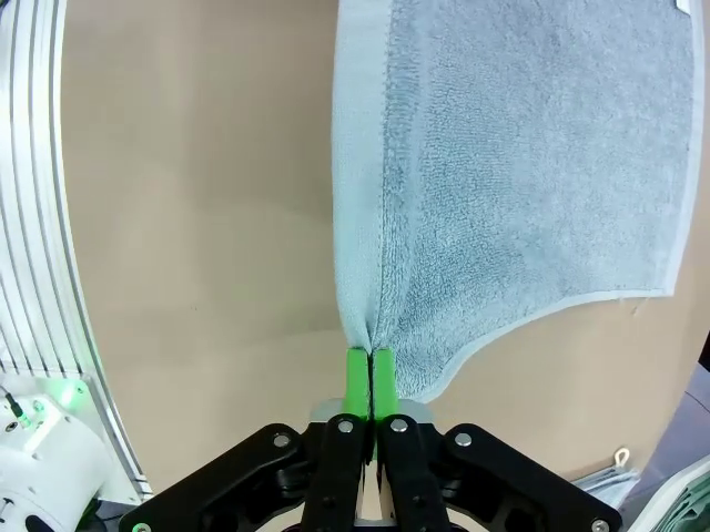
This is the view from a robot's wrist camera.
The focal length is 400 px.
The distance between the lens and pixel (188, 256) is 9 in.
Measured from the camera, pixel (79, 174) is 8 in away.
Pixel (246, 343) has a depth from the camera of 10 in.
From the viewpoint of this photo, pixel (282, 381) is 11 in away.
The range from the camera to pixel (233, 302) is 10 in.
